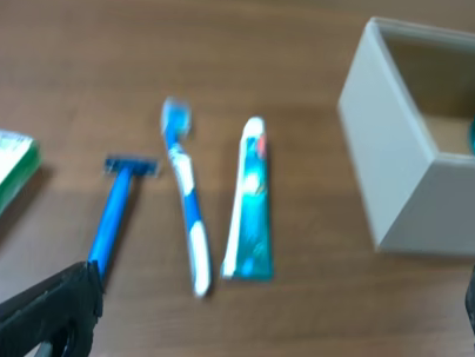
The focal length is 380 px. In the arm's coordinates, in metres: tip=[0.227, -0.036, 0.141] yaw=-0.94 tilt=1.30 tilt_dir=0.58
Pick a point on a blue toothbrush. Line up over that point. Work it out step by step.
Blue toothbrush: at (176, 114)
Where the gripper would land: below the picture
Offset right in the picture ≈ -0.077 m
Offset up in the picture ≈ 0.232 m
Picture right, in the arm's axes = (cos(yaw), sin(yaw)) = (cos(-0.94), sin(-0.94)) = (0.590, -0.808)
Picture up, in the arm's axes = (-sin(yaw), cos(yaw)) = (0.808, 0.590)
Move = offset right × picture right + offset up × picture up = -0.077 × (0.590, -0.808) + 0.232 × (0.808, 0.590) = (0.142, 0.199) m
Target = tip + move = (0.227, -0.036) + (0.142, 0.199) = (0.369, 0.163) m
Distance to move = √(0.142² + 0.199²) = 0.244 m
Lined up before moving (within 0.02 m)? 0.244 ≥ 0.02, so no
